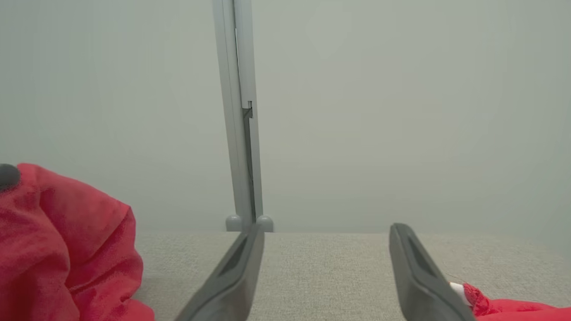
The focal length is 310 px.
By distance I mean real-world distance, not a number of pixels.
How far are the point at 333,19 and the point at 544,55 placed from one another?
0.411 meters

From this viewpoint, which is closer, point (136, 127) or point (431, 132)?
point (431, 132)

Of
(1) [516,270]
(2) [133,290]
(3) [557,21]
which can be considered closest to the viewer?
(2) [133,290]

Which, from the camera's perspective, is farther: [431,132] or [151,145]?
[151,145]

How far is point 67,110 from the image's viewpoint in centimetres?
71.4

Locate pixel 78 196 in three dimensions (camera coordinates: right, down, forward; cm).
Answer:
(-13.3, 2.4, 21.4)

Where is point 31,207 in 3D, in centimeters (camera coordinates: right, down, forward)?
(-12.8, 2.4, 16.8)

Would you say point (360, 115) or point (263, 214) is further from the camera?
point (263, 214)

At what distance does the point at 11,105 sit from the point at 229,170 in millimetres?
468

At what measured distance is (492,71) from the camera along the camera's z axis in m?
0.592

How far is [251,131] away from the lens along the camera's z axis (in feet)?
2.262

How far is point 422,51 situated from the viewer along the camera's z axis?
604mm

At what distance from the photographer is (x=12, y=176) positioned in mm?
159

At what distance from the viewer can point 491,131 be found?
2.028ft

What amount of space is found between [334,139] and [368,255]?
356 millimetres

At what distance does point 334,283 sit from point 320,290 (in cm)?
1.9

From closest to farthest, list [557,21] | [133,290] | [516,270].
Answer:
[133,290]
[516,270]
[557,21]

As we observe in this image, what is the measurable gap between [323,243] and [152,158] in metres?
0.487

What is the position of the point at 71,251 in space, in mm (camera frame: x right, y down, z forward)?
(-140, 60, 212)

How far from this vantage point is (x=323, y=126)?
2.186 feet

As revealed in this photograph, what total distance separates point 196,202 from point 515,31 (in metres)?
0.739

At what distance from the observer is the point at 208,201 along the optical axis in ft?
2.428

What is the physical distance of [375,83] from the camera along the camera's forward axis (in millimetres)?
631
